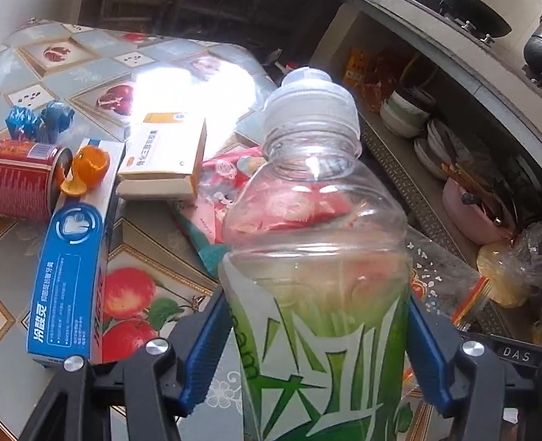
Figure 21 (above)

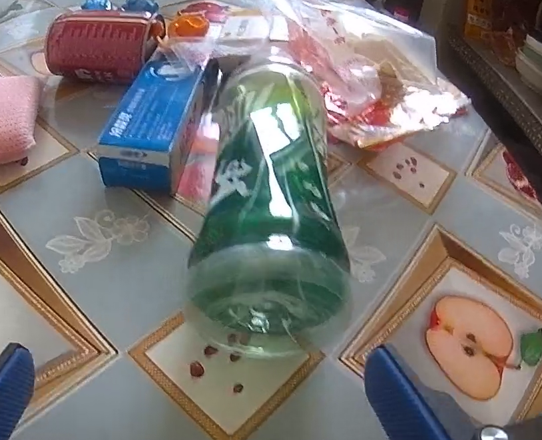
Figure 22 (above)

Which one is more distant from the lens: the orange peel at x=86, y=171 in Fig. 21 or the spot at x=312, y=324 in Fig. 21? the orange peel at x=86, y=171 in Fig. 21
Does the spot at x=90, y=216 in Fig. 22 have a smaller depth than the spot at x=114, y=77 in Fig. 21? yep
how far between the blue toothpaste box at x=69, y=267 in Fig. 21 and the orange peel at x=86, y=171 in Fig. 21 7.4 centimetres
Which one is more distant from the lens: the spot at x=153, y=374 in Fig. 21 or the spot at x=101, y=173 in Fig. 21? the spot at x=101, y=173 in Fig. 21
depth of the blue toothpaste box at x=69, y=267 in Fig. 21 17.2 centimetres
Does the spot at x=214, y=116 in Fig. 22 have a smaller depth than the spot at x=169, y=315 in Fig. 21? nope
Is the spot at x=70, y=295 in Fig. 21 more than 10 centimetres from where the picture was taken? yep
